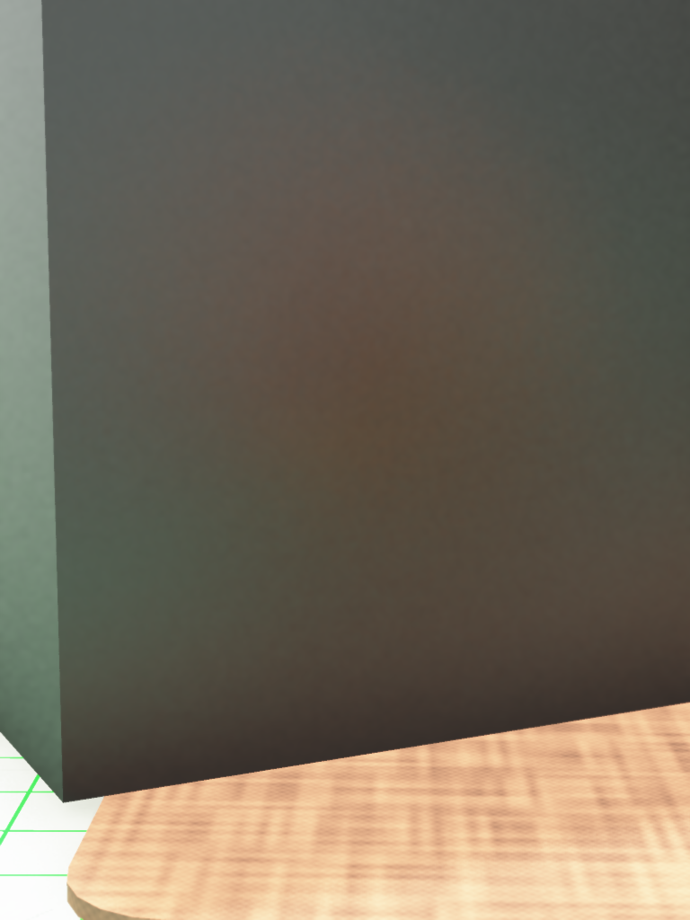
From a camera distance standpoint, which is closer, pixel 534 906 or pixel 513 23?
pixel 534 906

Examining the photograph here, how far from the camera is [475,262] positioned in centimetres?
23.9

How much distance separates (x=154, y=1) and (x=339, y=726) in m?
0.106

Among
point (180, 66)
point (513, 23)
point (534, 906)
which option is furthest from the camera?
point (513, 23)

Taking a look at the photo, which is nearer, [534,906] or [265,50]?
[534,906]

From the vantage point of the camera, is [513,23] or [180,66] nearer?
[180,66]

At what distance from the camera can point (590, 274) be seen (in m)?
0.248

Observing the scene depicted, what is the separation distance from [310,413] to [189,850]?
0.207 feet

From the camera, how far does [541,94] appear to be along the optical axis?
0.788ft

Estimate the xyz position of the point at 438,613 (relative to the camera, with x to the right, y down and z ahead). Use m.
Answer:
(0.014, 0.023, 0.244)

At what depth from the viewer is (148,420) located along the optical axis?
22.0 centimetres

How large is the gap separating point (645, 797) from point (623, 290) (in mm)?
78

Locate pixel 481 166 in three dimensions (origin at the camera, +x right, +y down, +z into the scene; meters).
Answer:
(0.020, -0.043, 0.237)

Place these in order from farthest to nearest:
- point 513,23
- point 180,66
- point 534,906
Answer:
point 513,23
point 180,66
point 534,906

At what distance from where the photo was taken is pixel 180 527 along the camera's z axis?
8.82 inches

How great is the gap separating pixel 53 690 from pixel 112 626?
0.040 feet

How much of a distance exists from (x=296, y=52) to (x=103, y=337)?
4.7 centimetres

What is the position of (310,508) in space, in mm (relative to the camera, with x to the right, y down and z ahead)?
(-5, 7, 233)

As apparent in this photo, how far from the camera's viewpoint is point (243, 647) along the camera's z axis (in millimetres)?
231

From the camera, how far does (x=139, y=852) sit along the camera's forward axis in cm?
20.5

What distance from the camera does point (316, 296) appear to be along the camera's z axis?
0.750ft

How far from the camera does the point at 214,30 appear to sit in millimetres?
217

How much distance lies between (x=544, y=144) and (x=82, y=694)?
0.343 ft
